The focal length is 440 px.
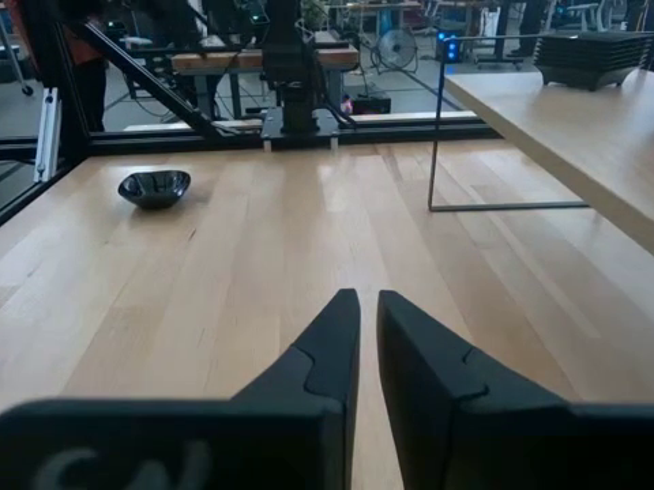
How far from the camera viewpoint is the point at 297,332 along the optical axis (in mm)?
346

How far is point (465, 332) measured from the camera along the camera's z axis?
0.342m

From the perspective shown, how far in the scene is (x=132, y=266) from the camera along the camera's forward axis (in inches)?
17.35

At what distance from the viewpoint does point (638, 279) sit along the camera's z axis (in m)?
0.397

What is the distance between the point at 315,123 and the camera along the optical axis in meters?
0.725

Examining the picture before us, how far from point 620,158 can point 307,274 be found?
26.3 centimetres

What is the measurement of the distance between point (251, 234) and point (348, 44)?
0.966 meters

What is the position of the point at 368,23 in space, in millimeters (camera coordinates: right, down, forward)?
(332, -1771, 3535)

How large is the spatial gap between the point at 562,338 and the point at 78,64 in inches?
31.10

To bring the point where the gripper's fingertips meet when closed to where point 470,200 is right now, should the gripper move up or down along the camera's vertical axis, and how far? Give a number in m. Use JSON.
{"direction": "up", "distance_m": 0.074}

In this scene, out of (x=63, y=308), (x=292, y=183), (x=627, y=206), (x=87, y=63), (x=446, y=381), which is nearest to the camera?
(x=446, y=381)

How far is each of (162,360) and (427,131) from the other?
58.2 cm

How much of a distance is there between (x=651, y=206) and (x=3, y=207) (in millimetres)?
664

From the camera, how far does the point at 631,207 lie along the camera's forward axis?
8.83 inches

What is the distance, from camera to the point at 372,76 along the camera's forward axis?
360.3 centimetres

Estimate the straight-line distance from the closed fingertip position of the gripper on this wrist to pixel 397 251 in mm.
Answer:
347

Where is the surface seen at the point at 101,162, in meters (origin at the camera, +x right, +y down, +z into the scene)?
(-0.366, -0.134, 0.714)

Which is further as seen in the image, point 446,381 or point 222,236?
point 222,236

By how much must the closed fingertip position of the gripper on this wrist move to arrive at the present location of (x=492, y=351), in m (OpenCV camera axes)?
(0.111, 0.059, 0.214)

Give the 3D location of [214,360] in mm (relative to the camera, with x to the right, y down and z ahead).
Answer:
(-83, 85, 324)

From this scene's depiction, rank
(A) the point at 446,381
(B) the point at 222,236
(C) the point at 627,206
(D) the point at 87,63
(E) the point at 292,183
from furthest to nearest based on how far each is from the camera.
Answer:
(D) the point at 87,63 > (E) the point at 292,183 > (B) the point at 222,236 > (C) the point at 627,206 > (A) the point at 446,381

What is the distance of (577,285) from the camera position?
1.291ft

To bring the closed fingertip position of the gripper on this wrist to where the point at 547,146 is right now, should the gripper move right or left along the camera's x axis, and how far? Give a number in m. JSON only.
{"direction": "right", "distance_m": 0.145}

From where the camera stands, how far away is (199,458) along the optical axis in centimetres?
3.5

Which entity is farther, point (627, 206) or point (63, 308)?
point (63, 308)

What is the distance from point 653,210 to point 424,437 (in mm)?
213

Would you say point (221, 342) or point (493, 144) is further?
point (493, 144)
